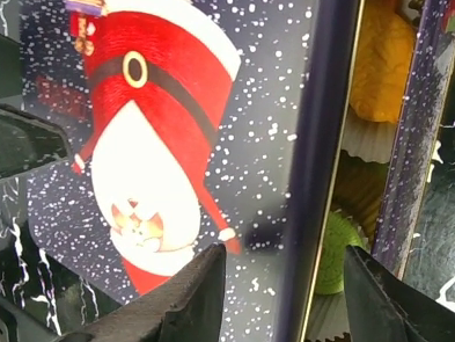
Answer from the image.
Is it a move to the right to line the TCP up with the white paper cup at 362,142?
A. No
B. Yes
B

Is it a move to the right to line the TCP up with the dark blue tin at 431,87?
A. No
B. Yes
B

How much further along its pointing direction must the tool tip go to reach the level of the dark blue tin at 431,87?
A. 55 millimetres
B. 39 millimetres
B

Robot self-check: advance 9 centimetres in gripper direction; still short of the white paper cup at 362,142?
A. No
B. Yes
A

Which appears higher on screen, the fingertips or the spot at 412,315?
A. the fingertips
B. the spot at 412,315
A

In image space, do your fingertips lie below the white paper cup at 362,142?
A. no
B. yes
B

